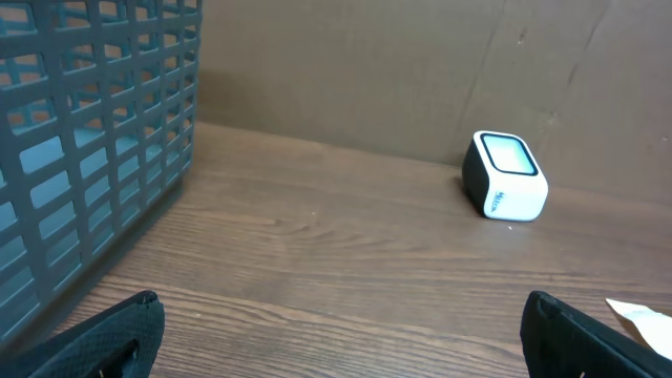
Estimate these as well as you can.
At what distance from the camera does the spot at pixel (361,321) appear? 296mm
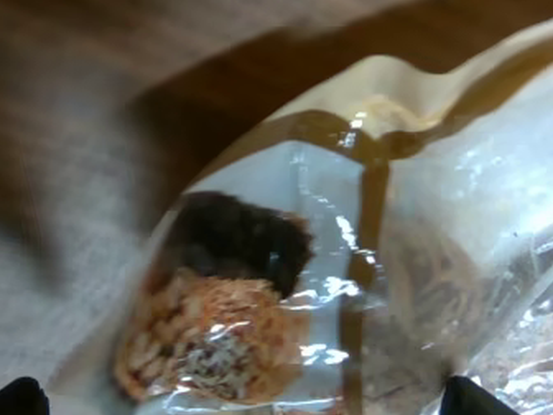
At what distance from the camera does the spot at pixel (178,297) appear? 84mm
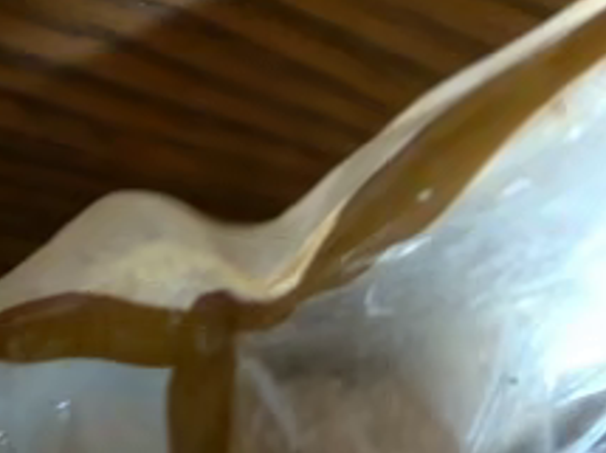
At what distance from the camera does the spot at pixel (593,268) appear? 91mm
